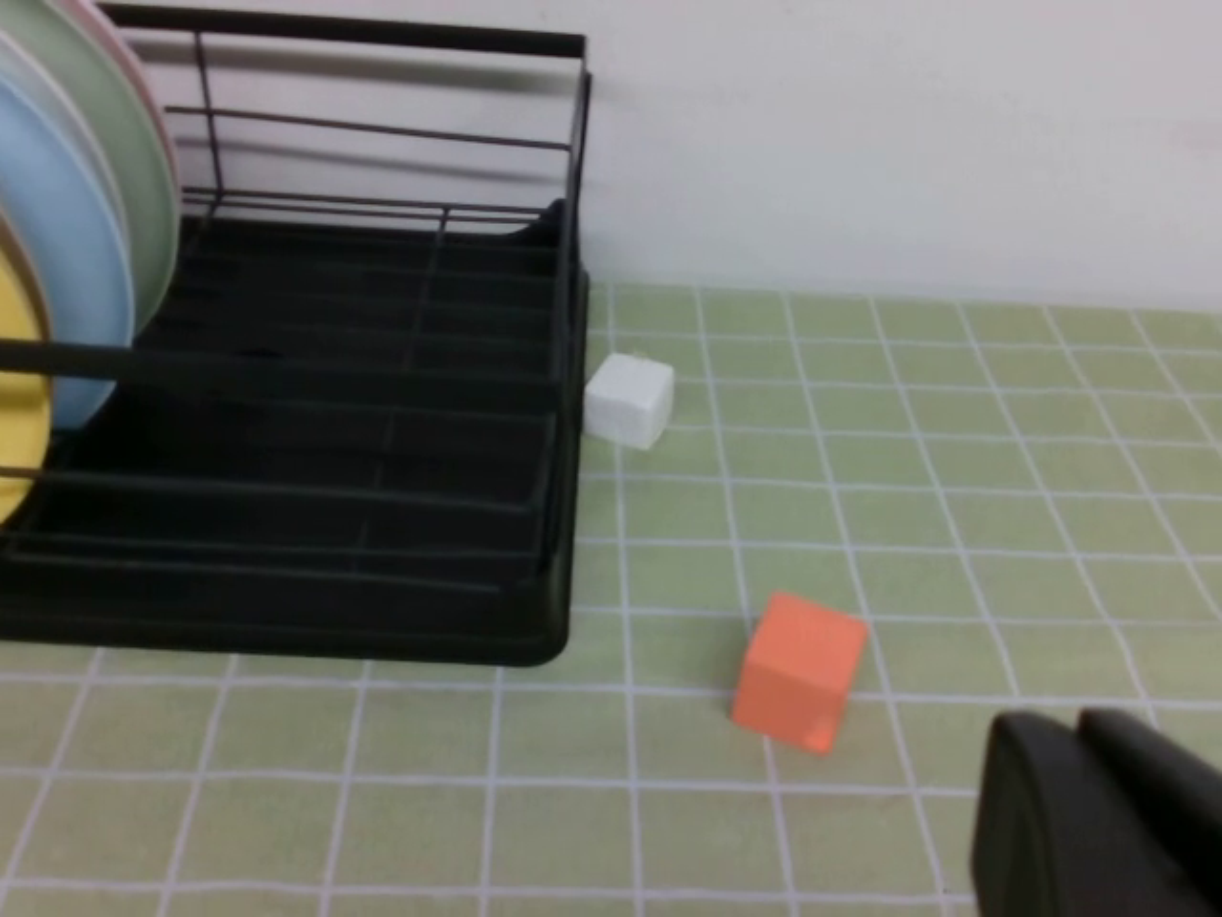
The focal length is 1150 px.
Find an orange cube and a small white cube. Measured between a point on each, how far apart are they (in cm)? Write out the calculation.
Orange cube: at (800, 671), depth ≈ 41.4 cm
Small white cube: at (629, 400), depth ≈ 56.1 cm
Difference in the image plane ≈ 12.3 cm
Depth difference = 56.1 − 41.4 = 14.7 cm
Distance = √(difference in the image plane² + depth difference²) = √(12.3² + 14.7²) = 19.2 cm
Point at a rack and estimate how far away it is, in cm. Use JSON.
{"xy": [344, 31], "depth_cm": 62.1}
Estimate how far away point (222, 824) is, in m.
0.402
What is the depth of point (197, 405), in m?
0.559
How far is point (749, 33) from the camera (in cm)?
63.4
